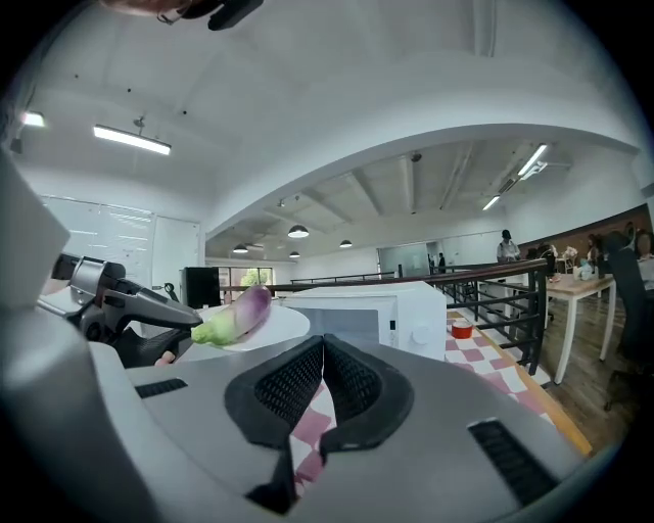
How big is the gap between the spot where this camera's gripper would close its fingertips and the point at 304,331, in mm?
66

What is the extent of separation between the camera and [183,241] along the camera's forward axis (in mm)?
2385

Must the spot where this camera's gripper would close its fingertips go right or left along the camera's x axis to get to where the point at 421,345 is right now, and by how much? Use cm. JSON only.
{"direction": "right", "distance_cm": 19.5}

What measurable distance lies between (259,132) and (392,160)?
2903mm

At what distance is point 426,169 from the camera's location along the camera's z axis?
3.14 meters

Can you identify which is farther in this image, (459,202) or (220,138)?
(459,202)

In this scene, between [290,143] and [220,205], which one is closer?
[290,143]

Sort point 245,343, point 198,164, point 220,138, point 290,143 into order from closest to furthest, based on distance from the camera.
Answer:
point 245,343
point 290,143
point 220,138
point 198,164

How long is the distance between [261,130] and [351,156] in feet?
6.59

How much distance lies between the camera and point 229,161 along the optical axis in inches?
100.53

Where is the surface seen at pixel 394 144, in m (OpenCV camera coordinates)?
(0.603, -0.993, 1.107)

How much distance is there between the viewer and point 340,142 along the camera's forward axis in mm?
1323

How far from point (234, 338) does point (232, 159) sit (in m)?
3.59

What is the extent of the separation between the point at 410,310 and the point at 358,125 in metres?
1.73

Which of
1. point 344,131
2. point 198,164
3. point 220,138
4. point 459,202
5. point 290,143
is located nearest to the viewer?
point 344,131

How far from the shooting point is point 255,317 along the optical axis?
15.9 cm

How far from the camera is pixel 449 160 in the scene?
8.911 ft

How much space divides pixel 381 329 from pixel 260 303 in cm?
27.6

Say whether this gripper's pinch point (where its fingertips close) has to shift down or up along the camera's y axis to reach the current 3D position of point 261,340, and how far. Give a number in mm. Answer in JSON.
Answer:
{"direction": "down", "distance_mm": 29}

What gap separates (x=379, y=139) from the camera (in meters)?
1.13

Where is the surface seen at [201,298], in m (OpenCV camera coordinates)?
(-1.307, 0.432, 1.341)

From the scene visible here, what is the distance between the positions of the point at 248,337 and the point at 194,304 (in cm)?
173.7

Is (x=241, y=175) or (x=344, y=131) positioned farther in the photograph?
(x=241, y=175)

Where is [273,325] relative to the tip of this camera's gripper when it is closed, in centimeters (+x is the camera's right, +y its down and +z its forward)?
(-5.5, 2.6, 6.1)

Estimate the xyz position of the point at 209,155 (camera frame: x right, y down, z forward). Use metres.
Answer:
(-2.361, -2.081, 2.356)

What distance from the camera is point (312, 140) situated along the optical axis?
1516 mm

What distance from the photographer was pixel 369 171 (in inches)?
140.07
